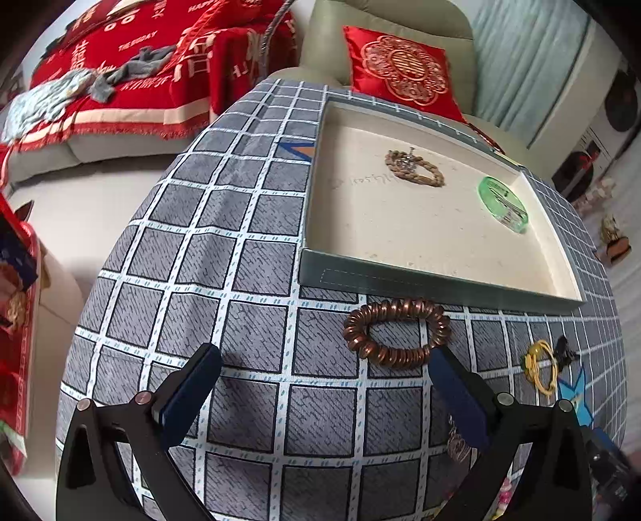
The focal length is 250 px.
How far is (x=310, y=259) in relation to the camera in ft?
0.38

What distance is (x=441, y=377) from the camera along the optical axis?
0.09m

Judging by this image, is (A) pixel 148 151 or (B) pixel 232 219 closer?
(B) pixel 232 219

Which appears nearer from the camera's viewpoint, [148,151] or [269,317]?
[269,317]

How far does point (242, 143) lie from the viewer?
202 millimetres

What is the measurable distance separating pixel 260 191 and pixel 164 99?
2.551ft

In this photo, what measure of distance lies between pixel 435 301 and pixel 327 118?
0.22 m

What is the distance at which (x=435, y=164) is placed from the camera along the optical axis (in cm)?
23.6

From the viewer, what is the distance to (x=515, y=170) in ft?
0.81

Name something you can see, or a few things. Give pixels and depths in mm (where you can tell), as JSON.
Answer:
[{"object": "green bangle", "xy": [503, 203]}, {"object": "copper spiral hair tie", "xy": [397, 333]}, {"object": "brown braided bracelet", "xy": [415, 167]}, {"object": "red cushion", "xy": [401, 72], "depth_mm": 559}, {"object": "cream floor", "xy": [127, 190], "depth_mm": 815}, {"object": "yellow hair tie", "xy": [541, 371]}]

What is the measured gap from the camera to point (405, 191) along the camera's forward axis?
0.640 ft

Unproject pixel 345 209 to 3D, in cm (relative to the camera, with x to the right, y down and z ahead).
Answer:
(1.6, -4.7, 17.2)

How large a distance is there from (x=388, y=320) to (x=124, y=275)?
170mm

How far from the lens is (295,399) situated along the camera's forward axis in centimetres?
11.0

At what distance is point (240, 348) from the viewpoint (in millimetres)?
118

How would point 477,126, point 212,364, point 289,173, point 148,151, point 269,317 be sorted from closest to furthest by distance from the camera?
1. point 212,364
2. point 269,317
3. point 289,173
4. point 477,126
5. point 148,151

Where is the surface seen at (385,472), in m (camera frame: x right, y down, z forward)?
(0.032, 0.102, 0.094)

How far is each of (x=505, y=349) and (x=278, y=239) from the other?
181 mm
